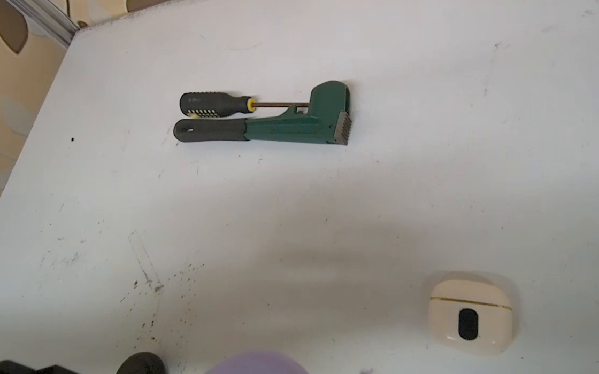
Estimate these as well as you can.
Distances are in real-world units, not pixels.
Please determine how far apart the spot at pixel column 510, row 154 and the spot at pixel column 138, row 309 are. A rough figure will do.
Approx. 38 centimeters
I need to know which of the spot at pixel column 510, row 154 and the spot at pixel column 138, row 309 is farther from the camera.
The spot at pixel column 138, row 309
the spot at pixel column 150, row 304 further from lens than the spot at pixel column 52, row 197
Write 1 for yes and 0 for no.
0
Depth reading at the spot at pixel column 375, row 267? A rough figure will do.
Approx. 29 centimeters
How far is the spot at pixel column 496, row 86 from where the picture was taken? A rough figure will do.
Approx. 32 centimeters
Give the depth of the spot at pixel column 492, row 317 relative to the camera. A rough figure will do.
Approx. 22 centimeters
